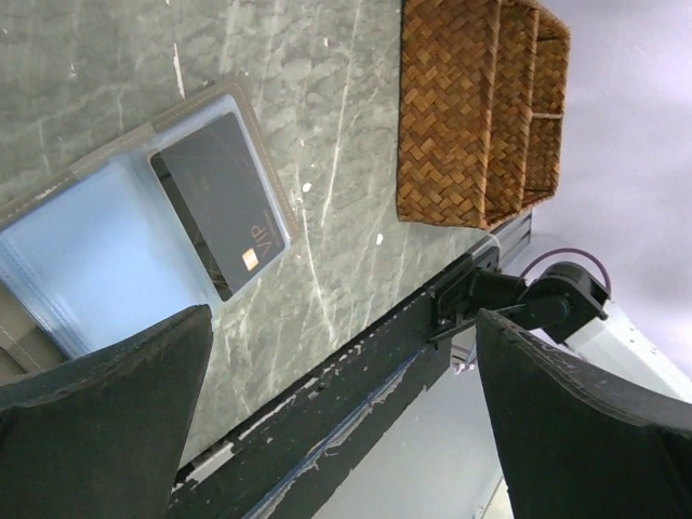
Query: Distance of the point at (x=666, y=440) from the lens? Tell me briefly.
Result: Maybe 55 millimetres.
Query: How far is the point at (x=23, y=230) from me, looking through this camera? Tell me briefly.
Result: About 169 millimetres.
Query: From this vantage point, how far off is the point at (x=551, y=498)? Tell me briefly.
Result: 88 millimetres or so.
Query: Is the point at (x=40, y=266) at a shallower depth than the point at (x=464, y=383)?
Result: yes
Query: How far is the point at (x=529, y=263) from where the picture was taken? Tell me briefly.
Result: About 820 millimetres from the camera.
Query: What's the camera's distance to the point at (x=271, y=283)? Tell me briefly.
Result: About 299 millimetres from the camera.
